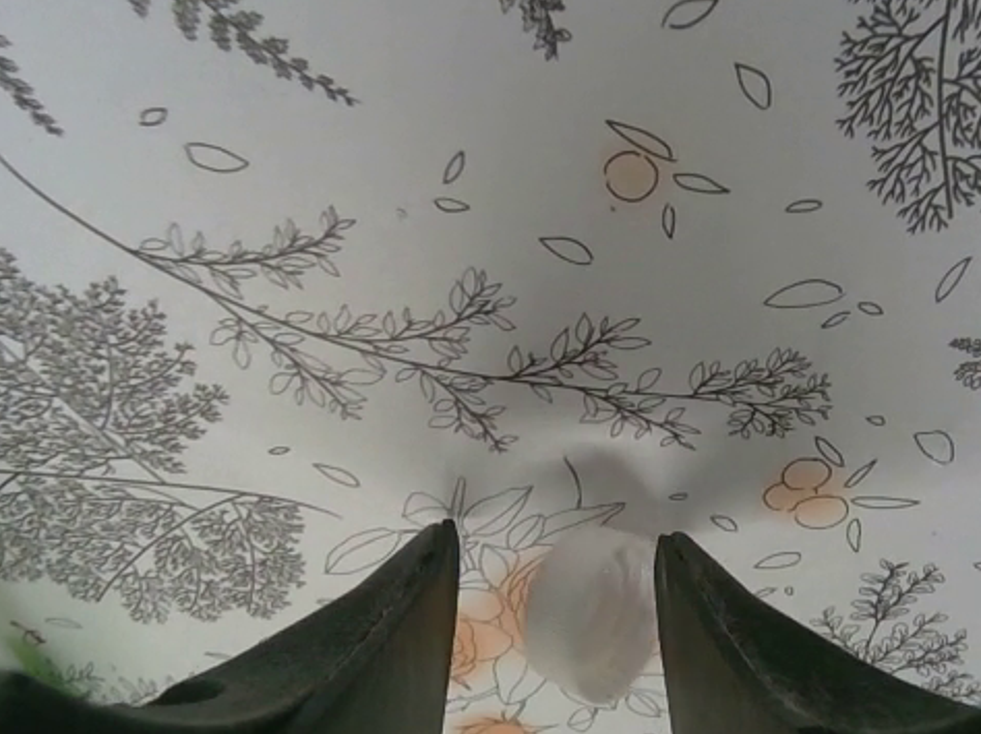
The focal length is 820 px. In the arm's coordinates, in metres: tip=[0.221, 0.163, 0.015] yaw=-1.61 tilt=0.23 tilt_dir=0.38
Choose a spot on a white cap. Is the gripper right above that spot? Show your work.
White cap: at (592, 619)
Spot straight below the gripper: (559, 520)
Offset right in the image: about 0.007 m
Offset up in the image: about -0.028 m
Image right, in the arm's axes = (cos(yaw), sin(yaw)) = (cos(-1.61), sin(-1.61)) = (-0.039, -0.999)
Image up, in the arm's axes = (-sin(yaw), cos(yaw)) = (0.999, -0.039)
Move = offset right * image right + offset up * image up = 0.007 * (-0.039, -0.999) + (-0.028) * (0.999, -0.039) = (-0.028, -0.006) m
Goal = tip + move = (0.221, 0.163) + (-0.028, -0.006) = (0.193, 0.157) m
Distance to move = sqrt((-0.028)^2 + (-0.006)^2) = 0.029 m
Lined up (within 0.02 m)? 0.029 >= 0.02, so no
